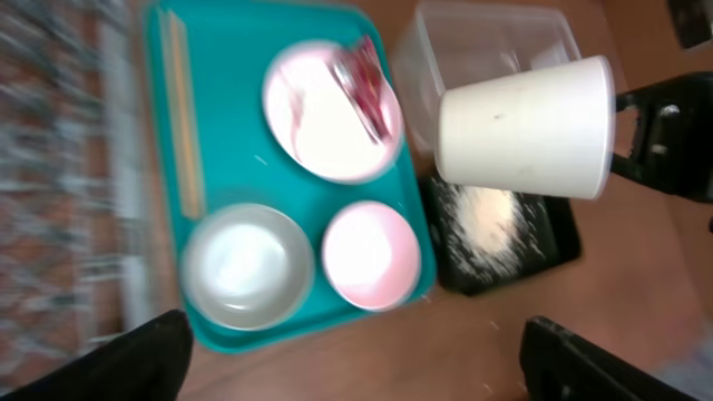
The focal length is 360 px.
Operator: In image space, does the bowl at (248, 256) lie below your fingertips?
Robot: no
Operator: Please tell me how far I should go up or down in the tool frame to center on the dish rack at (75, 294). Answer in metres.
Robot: 0.14m down
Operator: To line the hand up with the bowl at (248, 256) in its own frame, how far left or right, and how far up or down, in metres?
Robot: 0.12m to the left, 0.15m down
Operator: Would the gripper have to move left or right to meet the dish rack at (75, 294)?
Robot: left
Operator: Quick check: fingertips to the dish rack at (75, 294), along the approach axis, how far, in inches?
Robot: 7in
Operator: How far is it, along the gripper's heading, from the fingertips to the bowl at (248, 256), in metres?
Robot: 0.25m
